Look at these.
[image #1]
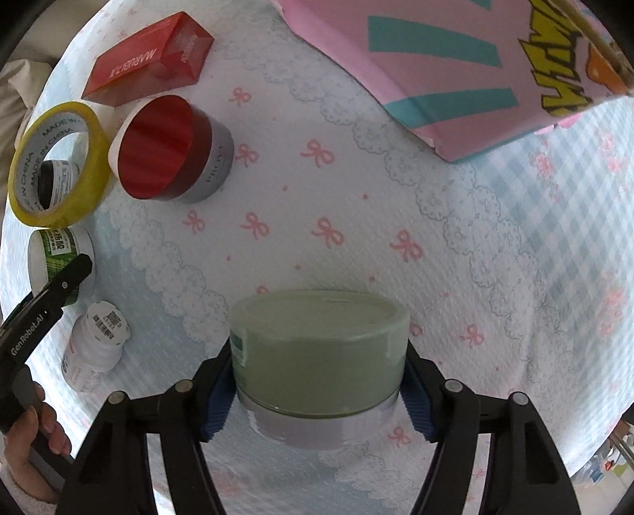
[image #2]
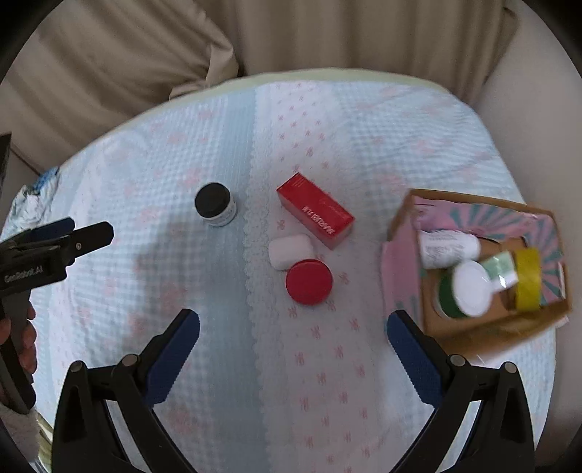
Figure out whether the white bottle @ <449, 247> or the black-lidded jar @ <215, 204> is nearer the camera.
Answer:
The white bottle
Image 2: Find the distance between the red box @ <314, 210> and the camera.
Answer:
Approximately 269 millimetres
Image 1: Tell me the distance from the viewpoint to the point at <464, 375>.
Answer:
Approximately 114 millimetres
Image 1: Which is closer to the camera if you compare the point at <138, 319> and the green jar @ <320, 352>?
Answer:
The green jar @ <320, 352>
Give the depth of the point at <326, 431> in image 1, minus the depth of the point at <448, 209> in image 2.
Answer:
-137 millimetres
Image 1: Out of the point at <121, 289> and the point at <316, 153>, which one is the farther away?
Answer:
The point at <121, 289>
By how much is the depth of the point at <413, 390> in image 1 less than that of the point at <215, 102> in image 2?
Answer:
350 millimetres
